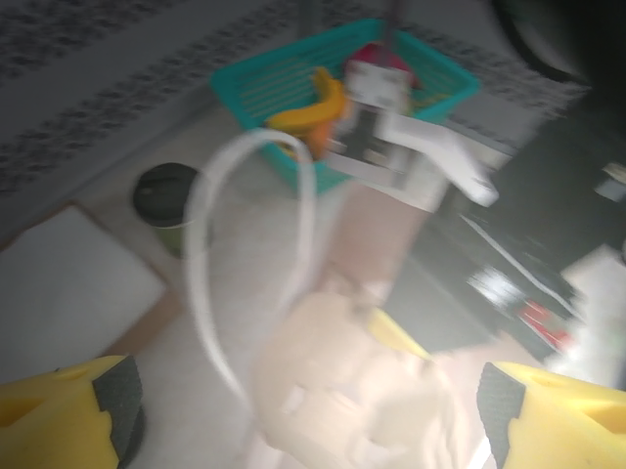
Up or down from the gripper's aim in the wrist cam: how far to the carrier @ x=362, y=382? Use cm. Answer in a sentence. It's 9.7 centimetres down.
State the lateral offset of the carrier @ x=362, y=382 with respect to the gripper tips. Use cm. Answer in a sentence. My estimate is 3.0 centimetres to the right.
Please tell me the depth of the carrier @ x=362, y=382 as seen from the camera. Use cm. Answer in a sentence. It's roughly 21.7 centimetres from the lens.
